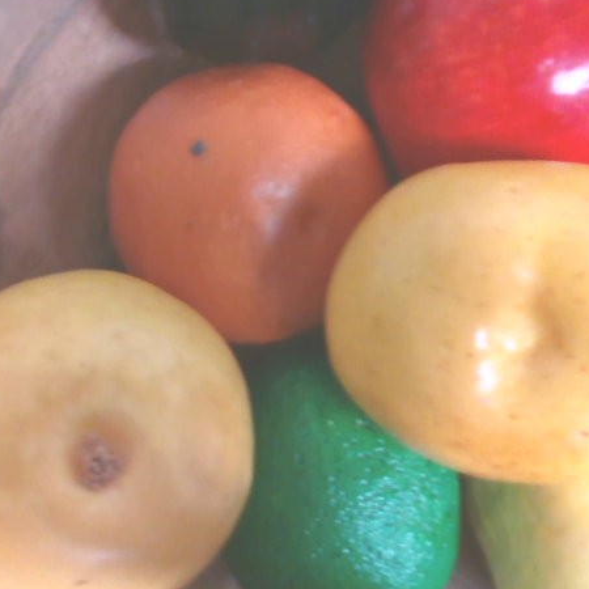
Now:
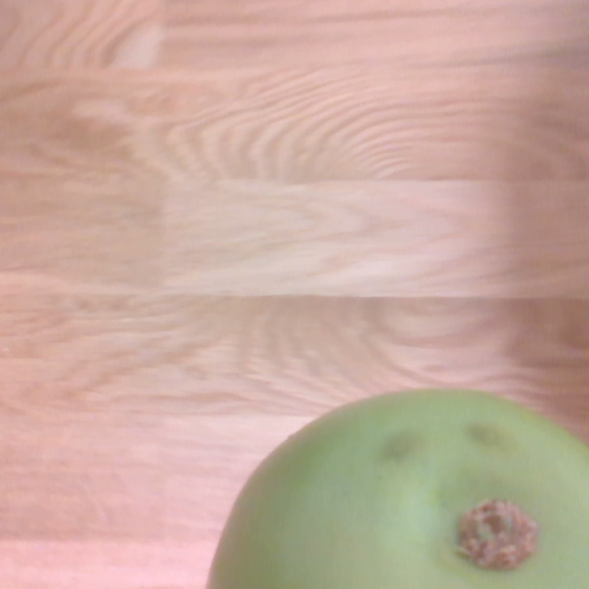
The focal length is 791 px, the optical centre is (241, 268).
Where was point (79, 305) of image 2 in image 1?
out of view
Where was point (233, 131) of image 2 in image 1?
out of view
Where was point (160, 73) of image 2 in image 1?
out of view
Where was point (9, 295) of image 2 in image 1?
out of view
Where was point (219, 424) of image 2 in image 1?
out of view
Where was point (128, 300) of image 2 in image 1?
out of view
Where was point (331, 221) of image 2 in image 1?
out of view
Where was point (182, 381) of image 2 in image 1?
out of view
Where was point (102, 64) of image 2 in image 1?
out of view
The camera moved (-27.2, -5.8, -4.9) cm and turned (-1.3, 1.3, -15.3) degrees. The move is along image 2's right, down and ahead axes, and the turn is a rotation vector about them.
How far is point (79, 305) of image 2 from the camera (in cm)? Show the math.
In image 1: out of view, so can't triangulate
Estimated depth ≈ 34.6 cm
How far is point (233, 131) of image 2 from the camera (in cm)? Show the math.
In image 1: out of view, so can't triangulate
Estimated depth ≈ 34.7 cm
